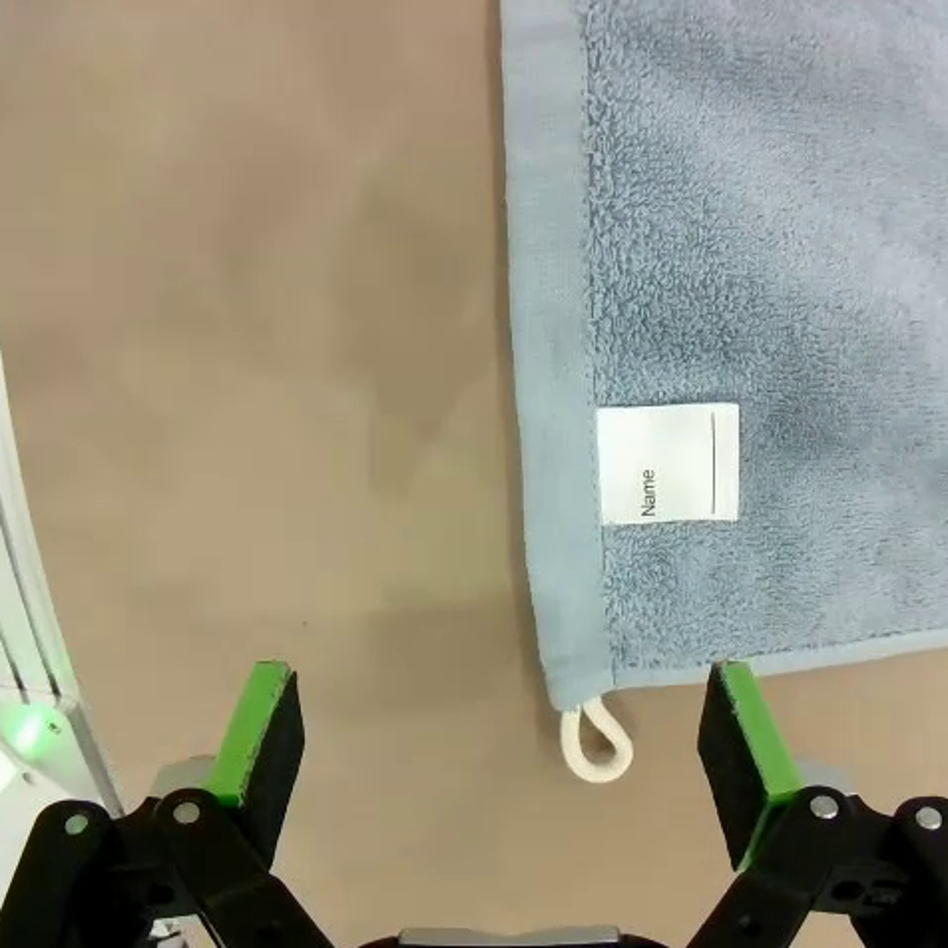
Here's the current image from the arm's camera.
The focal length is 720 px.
1. Of the white strip located at (592, 771) and the towel located at (809, 228), which lies nearer to the camera?
(A) the white strip
(B) the towel
(B)
2. Tell me the width of the white strip located at (592, 771) in the real world.
1.9cm
3. How far do you reckon the white label located at (668, 457) is from the white strip located at (592, 771)?
(A) 9.9cm
(B) 5.5cm
(A)
